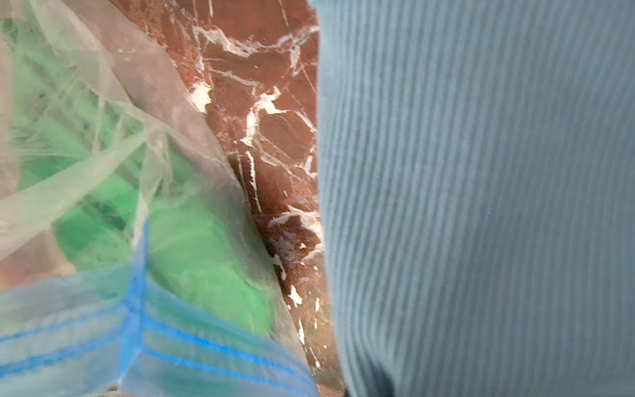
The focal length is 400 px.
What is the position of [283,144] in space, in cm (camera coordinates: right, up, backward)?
(-1.6, 2.7, -21.2)

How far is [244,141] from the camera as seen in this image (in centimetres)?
22.9

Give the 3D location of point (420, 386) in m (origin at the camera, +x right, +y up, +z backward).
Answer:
(0.020, -0.033, -0.078)

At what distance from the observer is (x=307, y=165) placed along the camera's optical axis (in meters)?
0.208

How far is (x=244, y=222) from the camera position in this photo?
24.2 centimetres

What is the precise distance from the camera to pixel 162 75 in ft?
0.816

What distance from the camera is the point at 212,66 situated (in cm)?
22.1

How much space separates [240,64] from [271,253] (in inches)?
4.19

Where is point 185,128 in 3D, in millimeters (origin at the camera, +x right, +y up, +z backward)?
(-75, 39, -245)

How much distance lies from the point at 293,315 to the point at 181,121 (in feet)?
0.425

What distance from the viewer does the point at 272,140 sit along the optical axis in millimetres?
216

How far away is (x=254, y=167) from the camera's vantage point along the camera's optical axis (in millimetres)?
233

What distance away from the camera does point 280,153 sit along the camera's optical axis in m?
0.216

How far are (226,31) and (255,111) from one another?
40 mm

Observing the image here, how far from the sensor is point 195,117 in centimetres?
24.5
